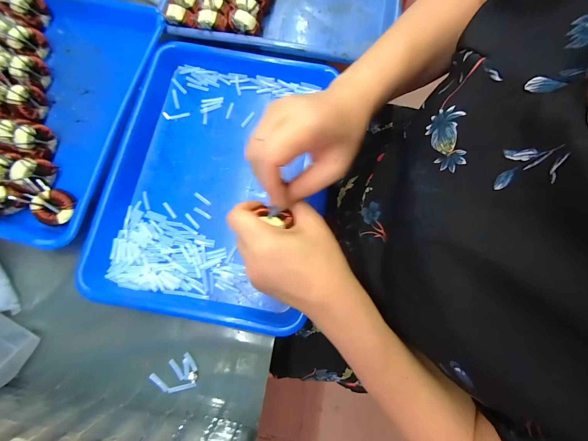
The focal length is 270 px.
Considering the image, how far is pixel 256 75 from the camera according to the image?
361 millimetres

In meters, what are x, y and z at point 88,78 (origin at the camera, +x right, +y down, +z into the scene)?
(-0.280, -0.194, 0.363)

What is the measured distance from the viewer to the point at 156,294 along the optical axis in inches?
11.43

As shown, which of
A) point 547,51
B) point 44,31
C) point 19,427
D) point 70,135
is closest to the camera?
point 547,51

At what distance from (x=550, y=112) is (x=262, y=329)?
10.87 inches

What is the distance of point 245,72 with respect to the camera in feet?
1.179

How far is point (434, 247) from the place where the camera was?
0.194 metres

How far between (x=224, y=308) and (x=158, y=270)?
0.087 m

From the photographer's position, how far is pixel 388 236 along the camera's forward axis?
0.862 feet

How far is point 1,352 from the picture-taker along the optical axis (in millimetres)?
262

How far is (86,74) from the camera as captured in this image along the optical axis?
0.365 metres

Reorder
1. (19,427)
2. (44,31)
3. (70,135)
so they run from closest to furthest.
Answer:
(19,427) → (70,135) → (44,31)

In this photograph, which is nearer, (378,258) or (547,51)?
(547,51)

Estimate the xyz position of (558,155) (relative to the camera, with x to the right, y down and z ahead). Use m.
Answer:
(0.139, -0.034, 0.140)

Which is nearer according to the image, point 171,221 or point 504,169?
point 504,169

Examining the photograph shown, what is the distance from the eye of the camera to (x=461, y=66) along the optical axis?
21.0 cm

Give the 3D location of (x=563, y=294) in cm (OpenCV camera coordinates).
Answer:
(12.8, 3.5, 12.6)

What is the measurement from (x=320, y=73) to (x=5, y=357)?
1.529ft

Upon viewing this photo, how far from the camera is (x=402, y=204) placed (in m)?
0.240

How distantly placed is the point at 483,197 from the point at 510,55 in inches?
3.87

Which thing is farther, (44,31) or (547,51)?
(44,31)

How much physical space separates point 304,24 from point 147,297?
1.382 ft

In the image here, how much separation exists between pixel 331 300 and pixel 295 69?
0.300 meters
